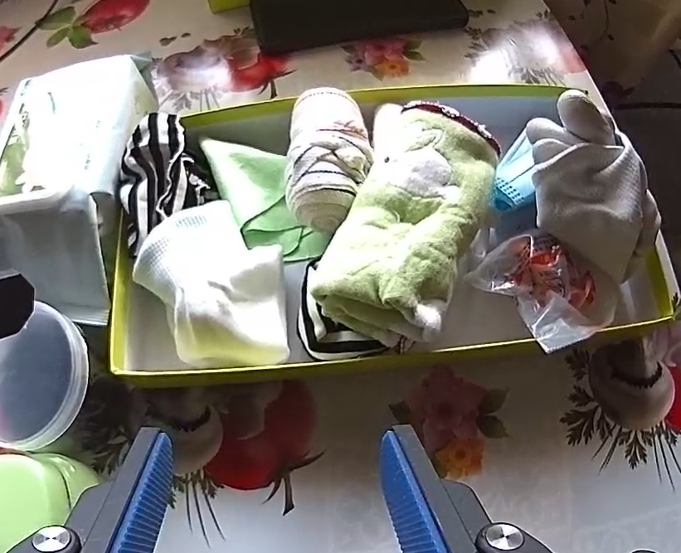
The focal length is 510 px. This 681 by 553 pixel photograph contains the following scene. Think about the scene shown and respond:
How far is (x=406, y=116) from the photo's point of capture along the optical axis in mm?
241

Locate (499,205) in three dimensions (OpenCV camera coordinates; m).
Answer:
(0.083, -0.037, 0.254)

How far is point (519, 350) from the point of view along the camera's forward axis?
225mm

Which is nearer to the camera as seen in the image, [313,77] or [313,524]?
[313,524]

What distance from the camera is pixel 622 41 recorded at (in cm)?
40.8

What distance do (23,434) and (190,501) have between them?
0.089 m

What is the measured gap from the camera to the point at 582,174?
0.712 feet

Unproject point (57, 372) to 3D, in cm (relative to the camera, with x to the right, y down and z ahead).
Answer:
(-12.2, 4.1, 19.5)

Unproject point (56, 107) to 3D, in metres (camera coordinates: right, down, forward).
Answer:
(-0.162, -0.102, 0.253)

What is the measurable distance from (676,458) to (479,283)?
0.501 feet

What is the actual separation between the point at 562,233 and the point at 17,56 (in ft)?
1.558

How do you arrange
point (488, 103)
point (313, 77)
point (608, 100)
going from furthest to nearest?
point (608, 100)
point (313, 77)
point (488, 103)

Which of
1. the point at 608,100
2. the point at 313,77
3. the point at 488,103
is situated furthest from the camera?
the point at 608,100

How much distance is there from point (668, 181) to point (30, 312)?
0.629 meters

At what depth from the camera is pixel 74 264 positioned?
23.6 centimetres

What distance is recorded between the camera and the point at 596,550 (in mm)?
208

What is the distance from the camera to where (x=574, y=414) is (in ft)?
0.782

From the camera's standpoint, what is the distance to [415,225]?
220 mm

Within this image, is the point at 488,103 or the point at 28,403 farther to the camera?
the point at 488,103

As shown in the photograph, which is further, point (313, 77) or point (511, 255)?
point (313, 77)

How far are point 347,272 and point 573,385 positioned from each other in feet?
0.456

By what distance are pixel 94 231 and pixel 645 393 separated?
0.304m

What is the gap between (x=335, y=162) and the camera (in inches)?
9.73
